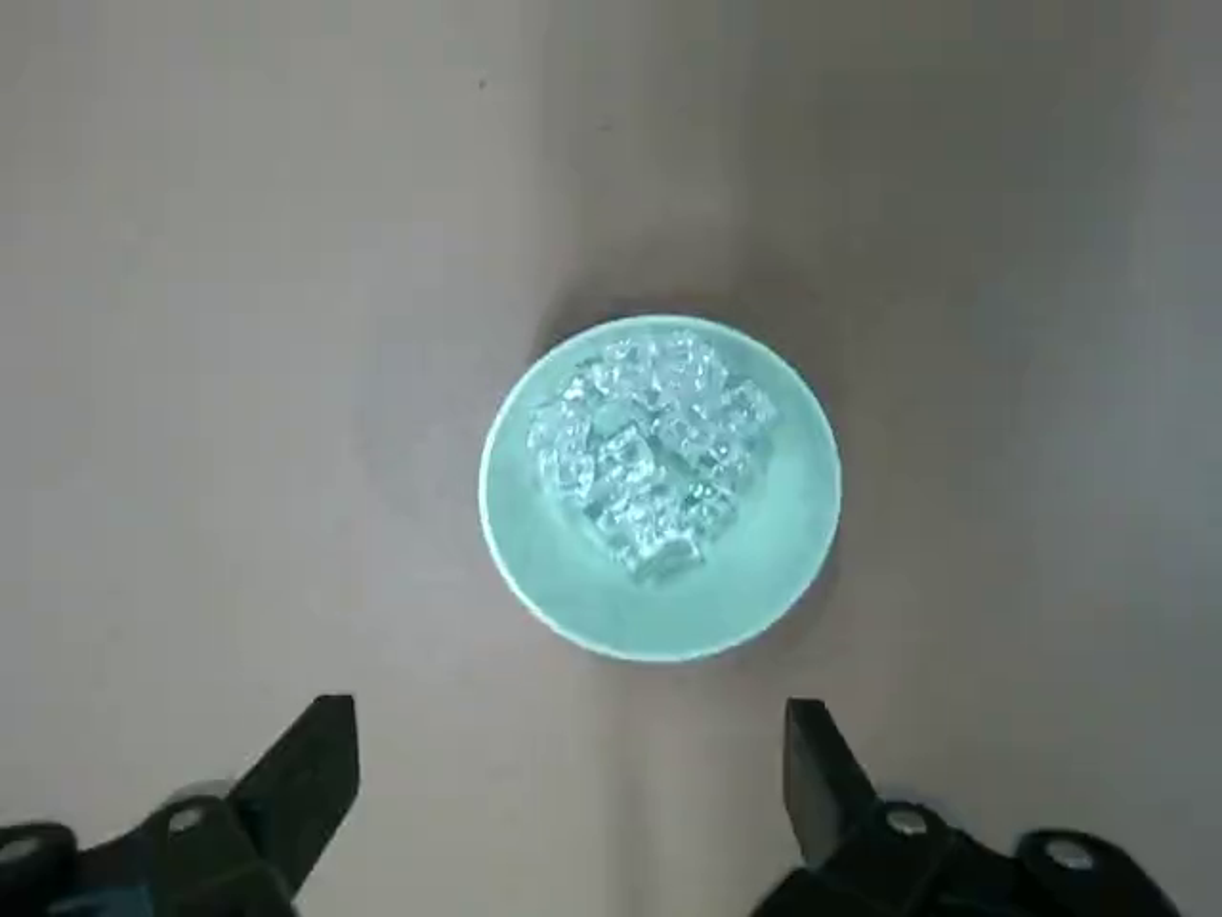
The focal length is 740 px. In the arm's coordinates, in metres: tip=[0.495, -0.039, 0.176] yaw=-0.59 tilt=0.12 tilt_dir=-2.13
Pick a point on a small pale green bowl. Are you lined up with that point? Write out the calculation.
Small pale green bowl: pixel (766, 562)
Where the gripper would land: (599, 494)
Gap right in the picture ≈ 0.068 m
Gap up in the picture ≈ -0.024 m
Picture right, in the arm's axes = (cos(yaw), sin(yaw)) = (cos(-0.59), sin(-0.59)) = (0.831, -0.556)
Picture up, in the arm's axes = (-sin(yaw), cos(yaw)) = (0.556, 0.831)
Move = gap right · picture right + gap up · picture up = 0.068 · (0.831, -0.556) + (-0.024) · (0.556, 0.831) = (0.043, -0.058) m
New position = tip + move = (0.495, -0.039) + (0.043, -0.058) = (0.538, -0.097) m
Distance to move = √(0.043² + (-0.058)²) = 0.072 m
Lined up (within 0.02 m)? 0.072 ≥ 0.02, so no
